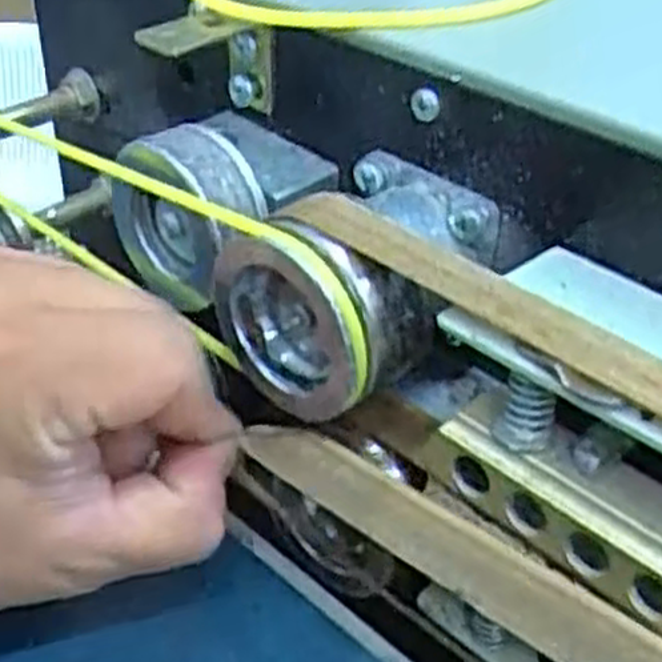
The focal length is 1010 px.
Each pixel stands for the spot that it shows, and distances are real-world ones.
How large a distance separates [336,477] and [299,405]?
0.064 feet

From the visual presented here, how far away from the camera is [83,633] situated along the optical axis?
0.823 feet

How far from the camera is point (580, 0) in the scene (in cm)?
32.5

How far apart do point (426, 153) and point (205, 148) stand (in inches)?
2.35

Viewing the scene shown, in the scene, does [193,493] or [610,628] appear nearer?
[610,628]

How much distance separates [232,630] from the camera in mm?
253

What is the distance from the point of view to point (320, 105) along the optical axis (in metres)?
0.279

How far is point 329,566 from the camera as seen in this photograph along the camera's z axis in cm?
26.9

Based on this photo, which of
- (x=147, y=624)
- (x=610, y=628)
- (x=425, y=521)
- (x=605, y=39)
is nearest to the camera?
(x=610, y=628)

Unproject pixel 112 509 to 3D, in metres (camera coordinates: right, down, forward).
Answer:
(-0.050, 0.041, 0.232)

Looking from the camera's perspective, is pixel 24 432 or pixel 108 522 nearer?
pixel 24 432

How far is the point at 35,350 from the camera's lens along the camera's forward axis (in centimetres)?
20.8

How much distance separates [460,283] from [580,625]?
73 mm

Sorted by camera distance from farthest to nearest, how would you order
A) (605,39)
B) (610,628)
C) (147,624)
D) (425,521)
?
(605,39) → (147,624) → (425,521) → (610,628)

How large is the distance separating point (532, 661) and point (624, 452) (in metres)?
0.067

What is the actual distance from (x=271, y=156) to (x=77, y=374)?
106 millimetres

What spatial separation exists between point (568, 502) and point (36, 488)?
113 millimetres

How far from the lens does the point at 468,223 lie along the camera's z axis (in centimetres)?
24.7

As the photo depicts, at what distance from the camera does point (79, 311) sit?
224 mm

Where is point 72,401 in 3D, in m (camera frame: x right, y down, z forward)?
(-0.055, 0.015, 0.212)

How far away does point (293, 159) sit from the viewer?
0.287 m

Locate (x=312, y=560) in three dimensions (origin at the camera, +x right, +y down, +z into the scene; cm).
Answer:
(-0.5, 6.1, 27.1)

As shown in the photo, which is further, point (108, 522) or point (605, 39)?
point (605, 39)
